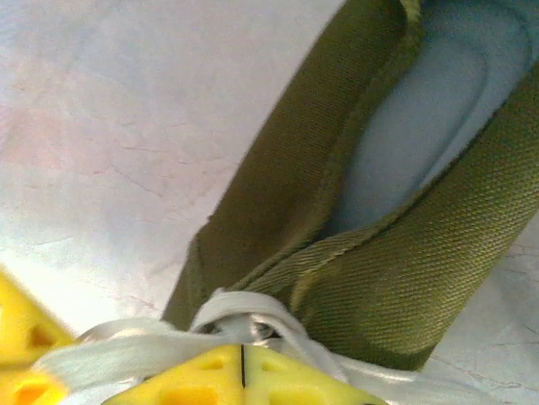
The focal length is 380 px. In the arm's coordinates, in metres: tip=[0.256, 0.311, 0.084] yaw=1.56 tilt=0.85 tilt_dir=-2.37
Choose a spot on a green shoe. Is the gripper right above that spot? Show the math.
Green shoe: pixel (391, 176)
Where the gripper would land: (358, 326)
Gap right in the image ≈ 0.022 m
Gap up in the image ≈ 0.052 m
Image right, in the arm's axes = (cos(yaw), sin(yaw)) = (cos(1.56), sin(1.56)) = (0.011, 1.000)
Image up, in the arm's axes = (-sin(yaw), cos(yaw)) = (-1.000, 0.011)
Move = gap right × image right + gap up × image up = 0.022 × (0.011, 1.000) + 0.052 × (-1.000, 0.011) = (-0.052, 0.023) m
New position = tip + move = (0.256, 0.311) + (-0.052, 0.023) = (0.204, 0.334) m
Distance to move = √((-0.052)² + 0.023²) = 0.057 m
Lined up (within 0.02 m)? 0.057 ≥ 0.02, so no
